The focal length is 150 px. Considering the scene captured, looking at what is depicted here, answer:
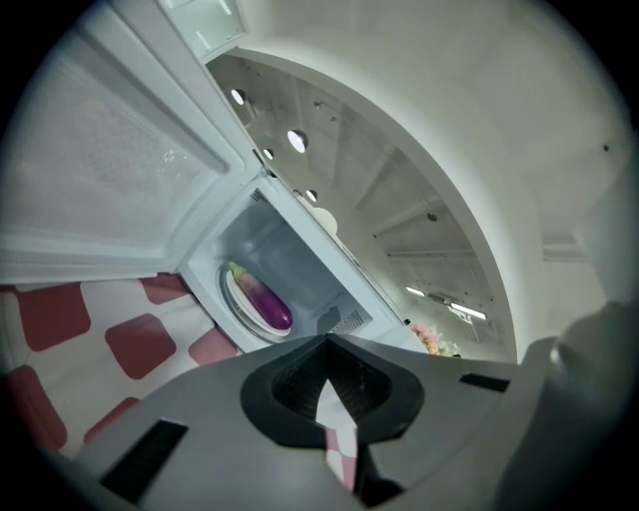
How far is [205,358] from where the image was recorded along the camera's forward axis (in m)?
0.165

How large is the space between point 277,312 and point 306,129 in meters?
4.868

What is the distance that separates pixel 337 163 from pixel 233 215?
4463mm

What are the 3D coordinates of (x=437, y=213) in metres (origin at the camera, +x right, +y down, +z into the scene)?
(2.233, -0.869, 2.410)

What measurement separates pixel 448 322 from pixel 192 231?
19.740ft

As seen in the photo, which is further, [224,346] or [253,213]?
[253,213]

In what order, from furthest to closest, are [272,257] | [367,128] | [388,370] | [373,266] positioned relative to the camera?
[373,266], [367,128], [272,257], [388,370]

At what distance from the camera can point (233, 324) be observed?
220mm

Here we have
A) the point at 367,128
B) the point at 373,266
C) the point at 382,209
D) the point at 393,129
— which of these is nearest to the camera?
the point at 393,129

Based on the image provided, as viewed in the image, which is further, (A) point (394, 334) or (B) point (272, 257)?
(B) point (272, 257)

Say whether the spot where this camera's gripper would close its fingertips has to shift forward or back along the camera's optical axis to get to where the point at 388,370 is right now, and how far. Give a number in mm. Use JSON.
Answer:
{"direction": "back", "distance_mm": 58}

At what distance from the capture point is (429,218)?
2.236 meters

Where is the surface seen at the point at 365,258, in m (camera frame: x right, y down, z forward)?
(1.618, 0.028, 5.338)

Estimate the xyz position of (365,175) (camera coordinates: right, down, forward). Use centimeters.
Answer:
(109.7, -205.0, 335.7)

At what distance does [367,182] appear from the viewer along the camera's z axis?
348.5 centimetres

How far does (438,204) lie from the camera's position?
226.0cm

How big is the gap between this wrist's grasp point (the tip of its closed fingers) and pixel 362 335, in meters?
0.148

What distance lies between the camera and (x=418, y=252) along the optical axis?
359.9 cm

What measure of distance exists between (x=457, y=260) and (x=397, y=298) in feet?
10.925

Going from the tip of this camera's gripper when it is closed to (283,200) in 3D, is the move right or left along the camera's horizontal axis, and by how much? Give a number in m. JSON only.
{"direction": "left", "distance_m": 0.065}

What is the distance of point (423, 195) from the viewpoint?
2.421 meters

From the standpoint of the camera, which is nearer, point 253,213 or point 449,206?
point 253,213

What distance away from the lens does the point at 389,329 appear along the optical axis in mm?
224

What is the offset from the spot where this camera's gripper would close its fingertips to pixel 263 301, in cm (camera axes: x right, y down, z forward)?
(-11.7, 2.8, 15.6)

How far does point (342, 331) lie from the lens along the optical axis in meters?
0.245

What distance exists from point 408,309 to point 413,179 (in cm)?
501.0

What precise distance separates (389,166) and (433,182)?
1.980 meters
